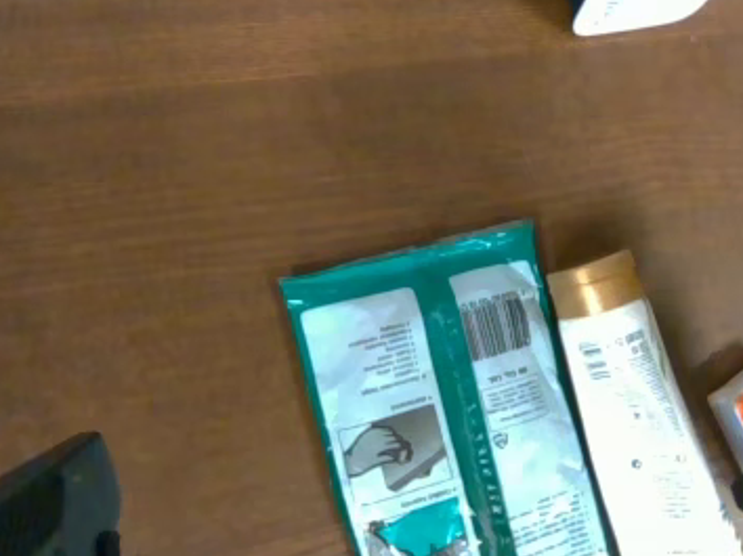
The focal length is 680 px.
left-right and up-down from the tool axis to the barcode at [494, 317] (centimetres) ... right: 1.9, then down: 13.7
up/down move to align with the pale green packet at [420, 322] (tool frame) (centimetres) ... down: 13.4
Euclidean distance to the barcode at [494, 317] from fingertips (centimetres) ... 27.9
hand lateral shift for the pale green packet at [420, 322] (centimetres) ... left: 2.0
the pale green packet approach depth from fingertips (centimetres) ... 23.3
